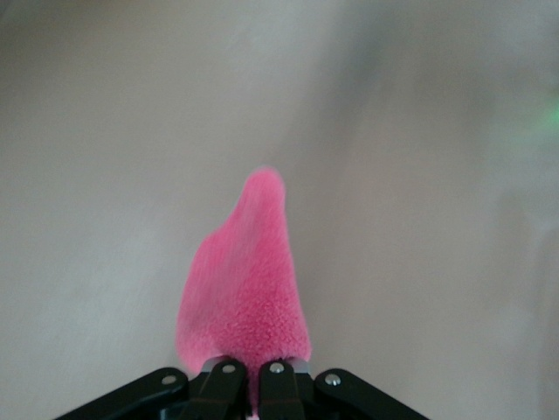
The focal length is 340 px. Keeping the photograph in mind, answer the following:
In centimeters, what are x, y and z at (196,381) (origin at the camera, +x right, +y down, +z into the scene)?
(-3.0, 5.8, 11.6)

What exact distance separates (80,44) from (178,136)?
174 mm

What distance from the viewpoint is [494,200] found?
576 mm

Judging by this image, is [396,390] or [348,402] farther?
[396,390]

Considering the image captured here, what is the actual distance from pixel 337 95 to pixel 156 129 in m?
0.279

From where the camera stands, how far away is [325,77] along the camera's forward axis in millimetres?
536

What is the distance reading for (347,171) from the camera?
50.5cm

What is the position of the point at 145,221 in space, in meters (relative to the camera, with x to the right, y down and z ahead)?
(-0.165, 0.010, 0.406)

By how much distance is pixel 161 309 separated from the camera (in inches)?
15.26

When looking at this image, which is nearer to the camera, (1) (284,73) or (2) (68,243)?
(2) (68,243)

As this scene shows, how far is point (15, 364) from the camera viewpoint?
337mm

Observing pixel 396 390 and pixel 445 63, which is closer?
pixel 396 390

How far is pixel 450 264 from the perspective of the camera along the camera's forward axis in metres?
0.518

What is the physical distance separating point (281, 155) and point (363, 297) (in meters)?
0.227

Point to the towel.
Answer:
(244, 289)

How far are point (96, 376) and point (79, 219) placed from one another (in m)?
0.172

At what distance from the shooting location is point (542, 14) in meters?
0.752

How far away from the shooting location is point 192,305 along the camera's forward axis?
15.1 cm
